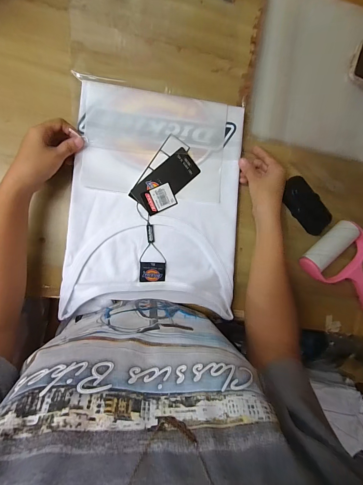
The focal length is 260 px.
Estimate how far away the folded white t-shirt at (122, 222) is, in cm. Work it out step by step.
Edge pixels: (91, 78), (91, 311)
Actual span ≈ 36.2 cm
Span in the image = 311 - 78 = 233 px
Distance = focal length · actual span / span in the image = 260 · 36.2 / 233 = 40.4 cm
